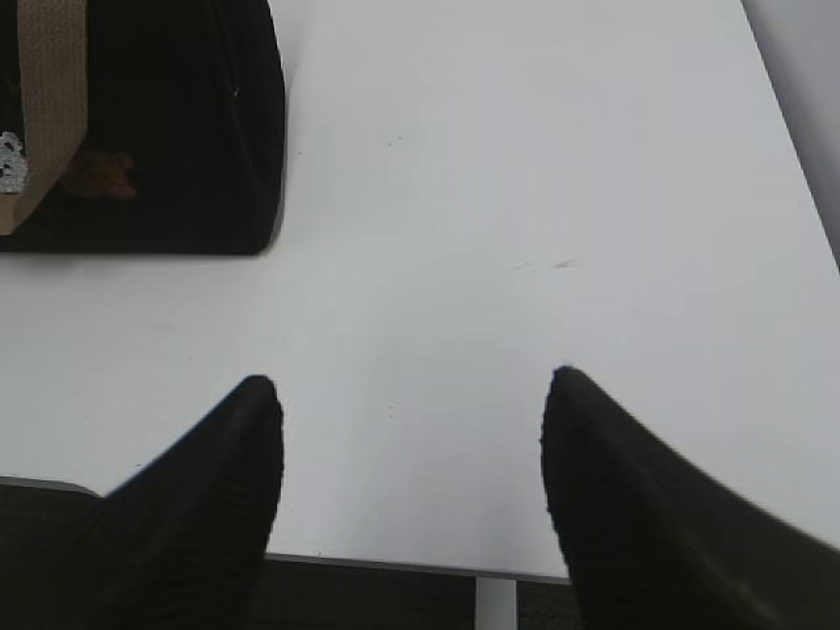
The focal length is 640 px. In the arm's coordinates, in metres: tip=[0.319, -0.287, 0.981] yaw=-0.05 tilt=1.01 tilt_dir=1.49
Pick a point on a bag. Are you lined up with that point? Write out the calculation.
Bag: pixel (176, 169)
Going straight down, the gripper lands at: (387, 601)
Offset right in the image ≈ -0.118 m
Offset up in the image ≈ 0.203 m
Image right, in the arm's axes = (cos(yaw), sin(yaw)) = (cos(-0.05), sin(-0.05)) = (0.999, -0.050)
Image up, in the arm's axes = (-sin(yaw), cos(yaw)) = (0.050, 0.999)
Move = offset right × image right + offset up × image up = -0.118 × (0.999, -0.050) + 0.203 × (0.050, 0.999) = (-0.108, 0.209) m
New position = tip + move = (0.319, -0.287) + (-0.108, 0.209) = (0.211, -0.078) m
Distance to move = √((-0.108)² + 0.209²) = 0.235 m
Lined up (within 0.02 m)? 0.235 ≥ 0.02, so no
